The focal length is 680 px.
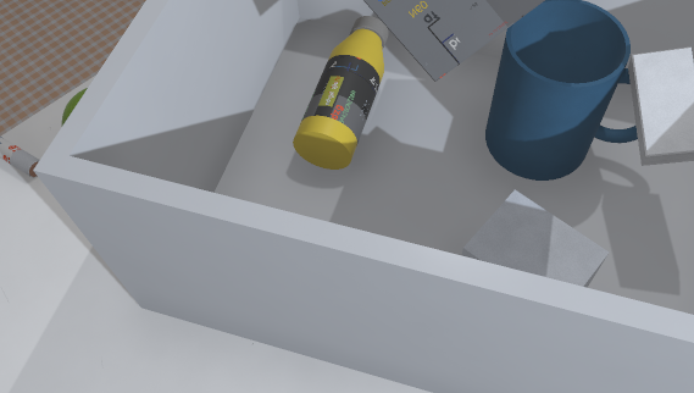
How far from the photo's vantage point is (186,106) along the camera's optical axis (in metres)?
0.434

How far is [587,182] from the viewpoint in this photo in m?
0.503

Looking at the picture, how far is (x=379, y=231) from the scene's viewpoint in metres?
0.489

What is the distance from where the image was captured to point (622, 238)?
1.567 feet

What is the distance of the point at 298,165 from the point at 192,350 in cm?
15.7

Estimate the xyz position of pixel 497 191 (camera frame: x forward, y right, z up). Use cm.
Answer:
(50.3, 11.1, 0.4)

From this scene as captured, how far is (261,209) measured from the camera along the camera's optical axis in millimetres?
309

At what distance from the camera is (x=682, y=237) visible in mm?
476

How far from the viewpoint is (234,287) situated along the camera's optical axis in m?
0.378

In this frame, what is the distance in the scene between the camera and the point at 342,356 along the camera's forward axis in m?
0.426

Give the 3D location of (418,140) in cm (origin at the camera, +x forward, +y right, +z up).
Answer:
(52.9, 5.6, 4.3)
